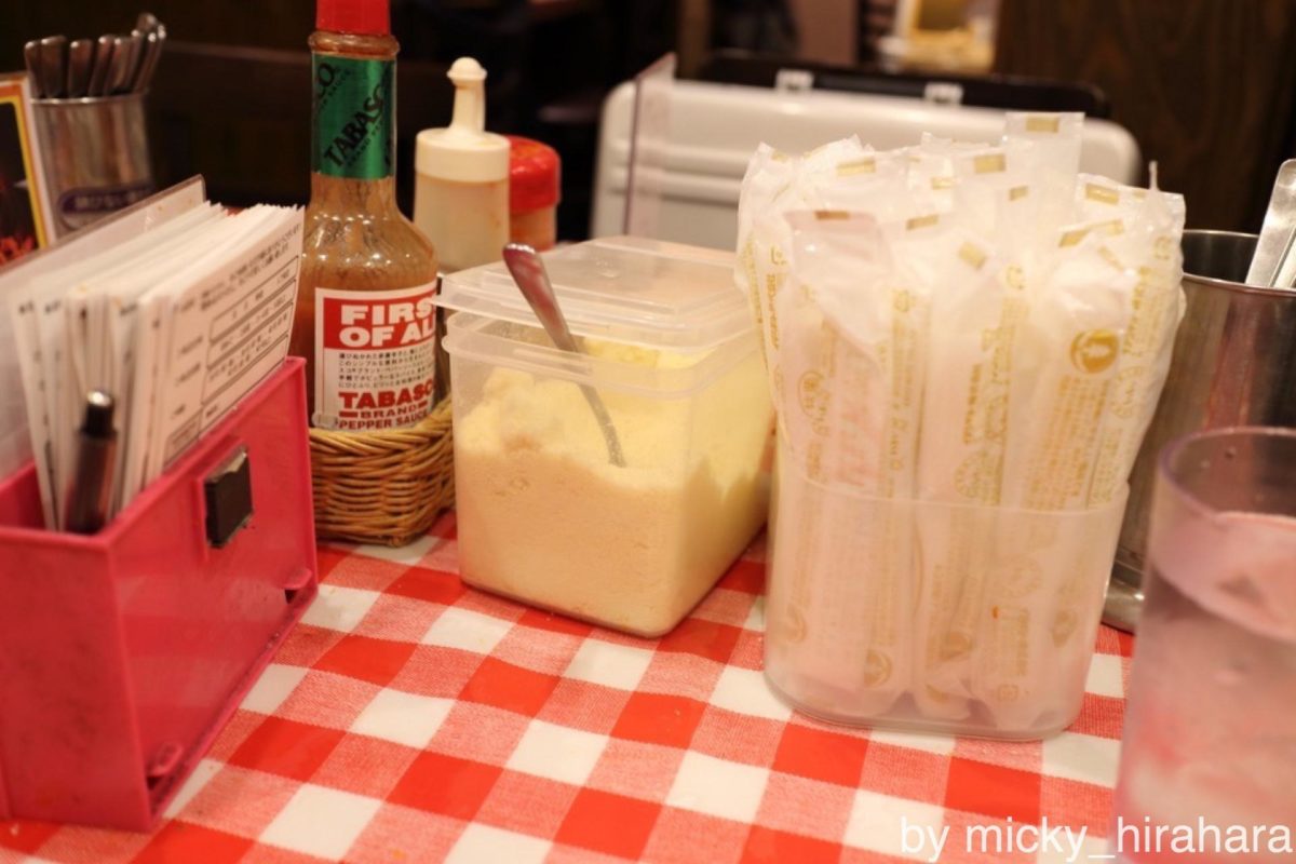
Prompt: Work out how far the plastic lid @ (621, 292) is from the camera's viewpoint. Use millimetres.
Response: 623 mm

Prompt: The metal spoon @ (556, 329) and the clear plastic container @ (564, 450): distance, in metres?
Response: 0.043 m

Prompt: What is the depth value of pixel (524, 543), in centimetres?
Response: 63.2 cm

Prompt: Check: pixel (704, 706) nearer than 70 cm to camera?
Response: yes

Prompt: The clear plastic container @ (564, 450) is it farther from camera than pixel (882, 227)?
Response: yes

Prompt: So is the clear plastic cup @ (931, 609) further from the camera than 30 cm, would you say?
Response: yes

